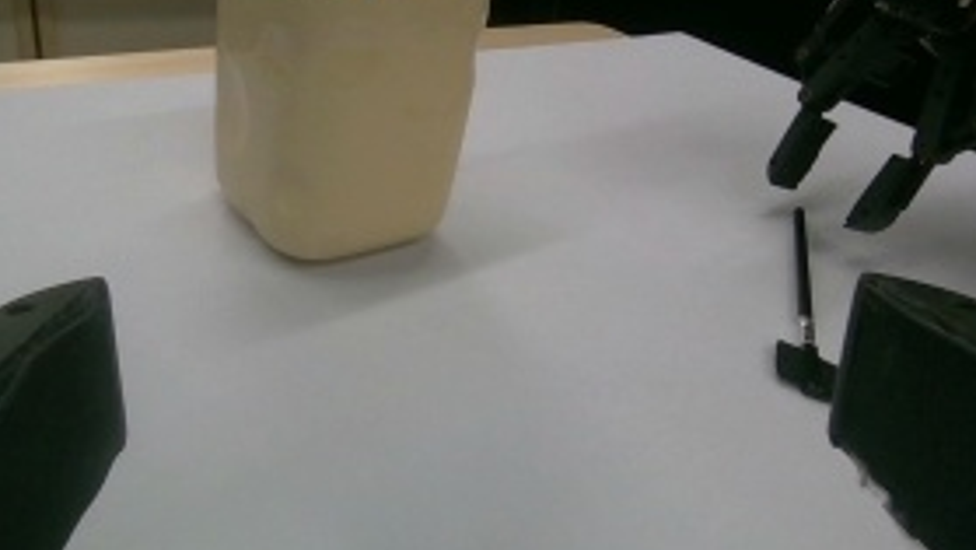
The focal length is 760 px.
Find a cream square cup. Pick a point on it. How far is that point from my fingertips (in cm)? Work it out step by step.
Where the fingertips would meet: at (469, 299), depth ~ 11.2 cm
Cream square cup: at (344, 54), depth ~ 24.7 cm
Ahead = object depth - fingertip depth = 24.7 - 11.2 = 13.5 cm
Right of the fingertips ~ -2.8 cm
Down from the fingertips ~ -7.2 cm
Straight-line distance = sqrt(ahead**2 + right**2 + down**2) = sqrt(13.5**2 + (-2.8)**2 + (-7.2)**2) = 15.6 cm
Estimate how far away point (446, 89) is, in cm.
27.8
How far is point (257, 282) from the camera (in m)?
0.28
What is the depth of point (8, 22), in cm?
134.9
